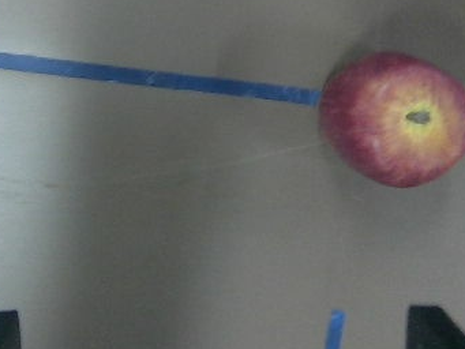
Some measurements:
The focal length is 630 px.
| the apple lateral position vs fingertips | Right 11.0 cm |
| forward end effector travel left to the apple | 17.4 cm |
